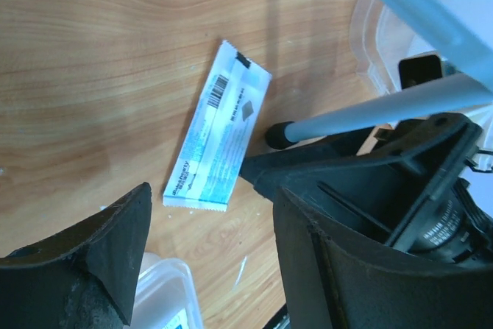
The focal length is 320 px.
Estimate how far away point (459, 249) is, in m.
0.20
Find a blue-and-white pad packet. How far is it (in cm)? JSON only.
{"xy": [204, 174], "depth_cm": 20.7}
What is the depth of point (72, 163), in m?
0.14
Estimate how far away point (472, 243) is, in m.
0.21
